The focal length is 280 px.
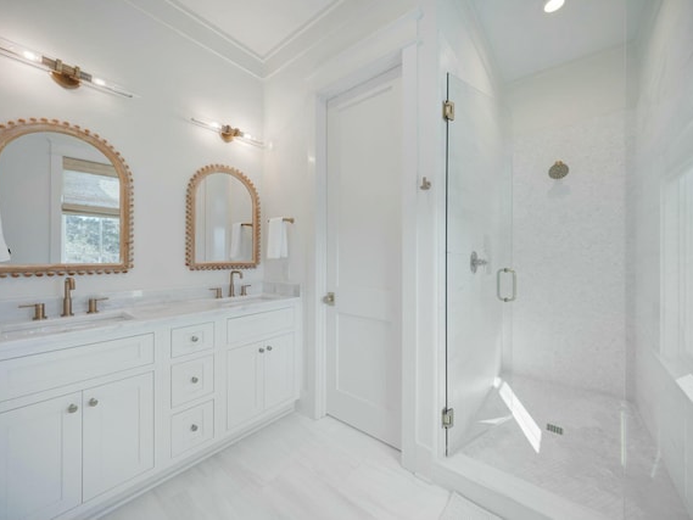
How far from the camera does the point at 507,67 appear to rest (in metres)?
2.21

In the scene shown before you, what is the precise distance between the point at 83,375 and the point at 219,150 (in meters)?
1.65

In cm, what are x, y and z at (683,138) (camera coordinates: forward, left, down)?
(109, -140, -50)

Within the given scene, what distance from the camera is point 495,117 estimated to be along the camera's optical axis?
205 cm

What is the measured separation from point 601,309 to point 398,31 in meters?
2.41

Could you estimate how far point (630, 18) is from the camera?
64.4 inches

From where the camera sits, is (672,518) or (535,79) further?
(535,79)

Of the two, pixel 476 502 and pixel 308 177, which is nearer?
pixel 476 502

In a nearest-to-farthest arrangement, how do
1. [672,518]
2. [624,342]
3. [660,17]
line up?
[672,518]
[660,17]
[624,342]

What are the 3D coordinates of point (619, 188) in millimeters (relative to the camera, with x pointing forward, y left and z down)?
(1958, -2011, -527)

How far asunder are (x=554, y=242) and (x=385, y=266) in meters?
1.56

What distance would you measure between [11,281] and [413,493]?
87.1 inches

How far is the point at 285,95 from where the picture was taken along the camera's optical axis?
2.24 metres

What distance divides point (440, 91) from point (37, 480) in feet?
7.81

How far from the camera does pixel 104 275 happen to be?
169cm

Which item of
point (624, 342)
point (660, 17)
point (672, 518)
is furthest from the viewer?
point (624, 342)

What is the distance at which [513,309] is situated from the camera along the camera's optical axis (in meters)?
2.43

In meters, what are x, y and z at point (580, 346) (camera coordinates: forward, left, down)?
(2.15, -1.88, 0.69)

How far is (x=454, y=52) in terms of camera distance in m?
1.56

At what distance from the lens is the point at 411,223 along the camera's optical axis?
1495 millimetres

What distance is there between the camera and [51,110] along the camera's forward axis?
153 cm

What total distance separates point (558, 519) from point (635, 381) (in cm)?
145

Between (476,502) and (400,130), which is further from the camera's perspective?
(400,130)
